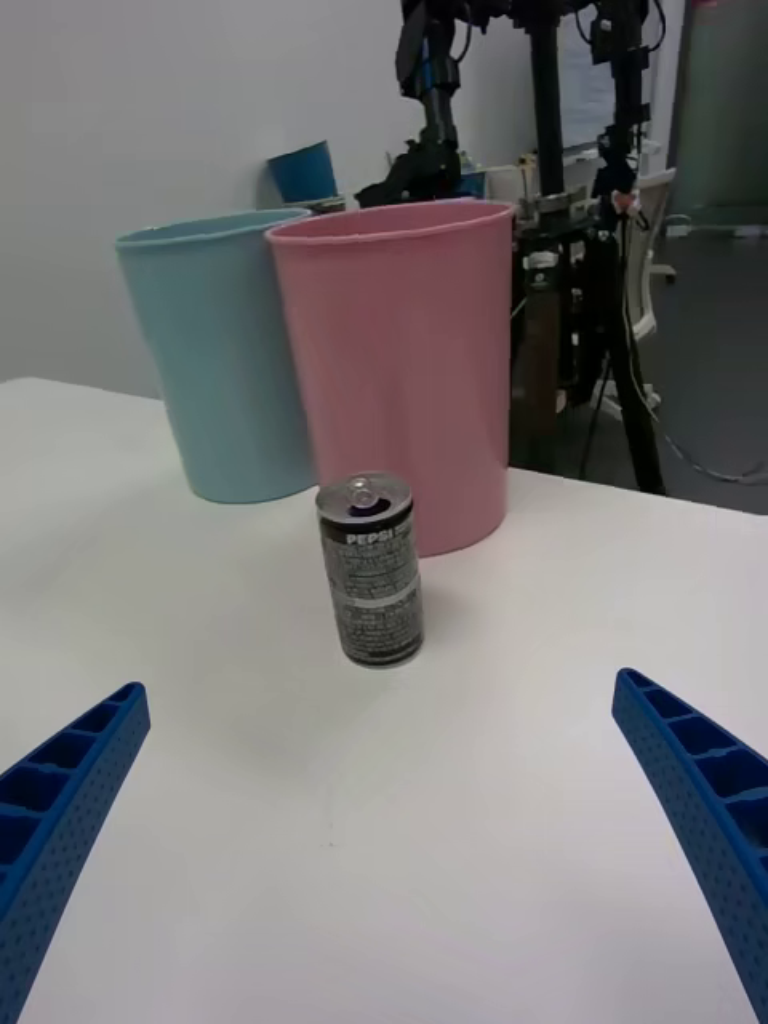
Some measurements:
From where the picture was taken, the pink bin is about 38.6 cm away.
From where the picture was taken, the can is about 33.1 cm away.
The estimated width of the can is 5.0 cm.
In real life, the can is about 11.2 cm long.
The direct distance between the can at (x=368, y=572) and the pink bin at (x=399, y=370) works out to 13.2 cm.
